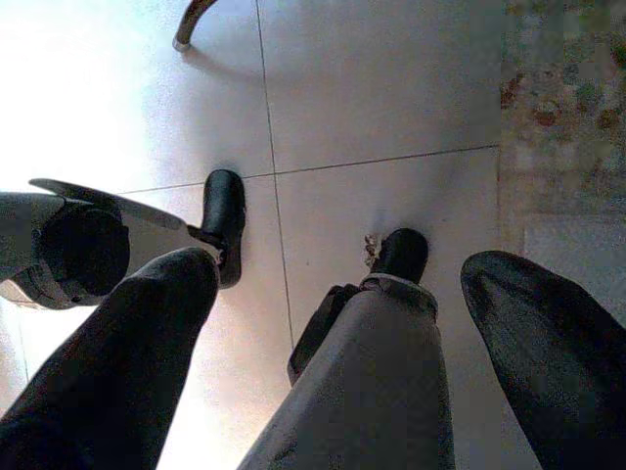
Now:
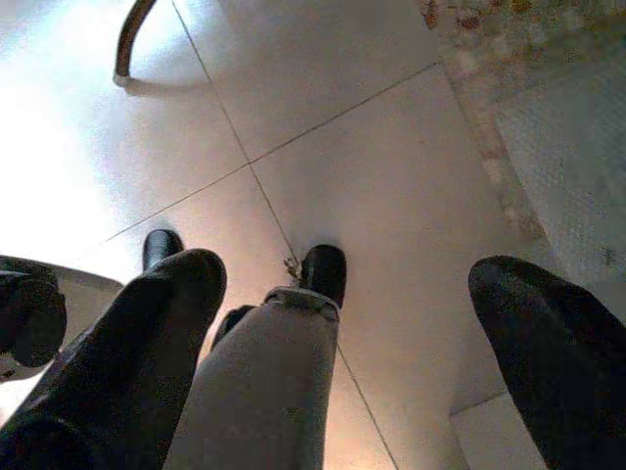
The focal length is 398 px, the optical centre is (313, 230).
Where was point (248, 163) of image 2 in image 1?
[274, 173]
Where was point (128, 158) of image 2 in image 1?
[164, 123]
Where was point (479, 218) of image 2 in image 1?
[467, 312]
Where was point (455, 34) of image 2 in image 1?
[524, 124]
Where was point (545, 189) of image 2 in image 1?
hidden
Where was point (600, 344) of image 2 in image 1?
on the gripper
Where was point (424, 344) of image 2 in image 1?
hidden
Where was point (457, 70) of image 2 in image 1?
[510, 162]
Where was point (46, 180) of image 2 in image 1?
[85, 114]
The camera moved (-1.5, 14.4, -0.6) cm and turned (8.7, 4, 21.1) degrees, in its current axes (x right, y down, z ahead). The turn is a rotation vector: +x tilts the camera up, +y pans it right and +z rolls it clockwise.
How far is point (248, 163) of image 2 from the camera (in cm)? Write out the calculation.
Match in image 1: (274, 173)
Lens distortion: small
Corrected for the turn = (274, 173) rotated by (-8.7, -4, -21.1) degrees = (240, 255)
Parallax in y = 255 - 163 = 92 px
Pixels from centre = 255 - 230 = 25 px
Depth = (focal length · move down - pixels from centre · move ahead) / parallax = (398 · 14.4 - 25 · (-0.6)) / 92 = (5731.2 - (-15)) / 92 = 5746.2 / 92 = 62.5 cm
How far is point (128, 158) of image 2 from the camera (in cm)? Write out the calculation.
Match in image 1: (164, 123)
Lens distortion: small
Corrected for the turn = (164, 123) rotated by (-8.7, -4, -21.1) degrees = (117, 248)
Parallax in y = 248 - 158 = 90 px
Pixels from centre = 248 - 230 = 18 px
Depth = (focal length · move down - pixels from centre · move ahead) / parallax = (398 · 14.4 - 18 · (-0.6)) / 90 = (5731.2 - (-10.8)) / 90 = 5742 / 90 = 63.8 cm
